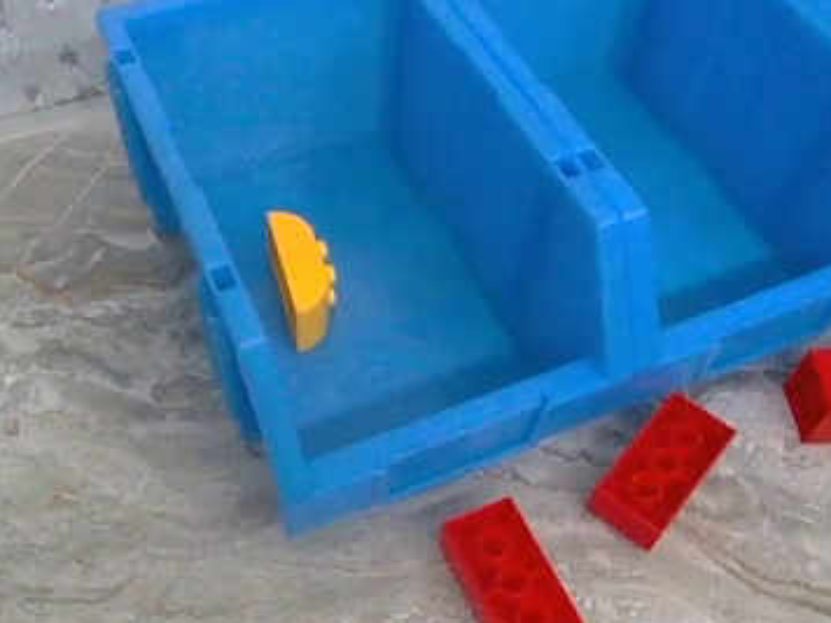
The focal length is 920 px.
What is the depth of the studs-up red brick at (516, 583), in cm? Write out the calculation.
Real span ≈ 3.6 cm
Opposite edges: (473, 606), (551, 565)
Apparent span = √((551 − 473)² + (606 − 565)²) = 88 px
Depth = focal length × real span / apparent span = 920 × 3.6 / 88 = 37.6 cm
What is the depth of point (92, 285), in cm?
47.2
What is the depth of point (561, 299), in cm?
38.5
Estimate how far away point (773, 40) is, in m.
0.423
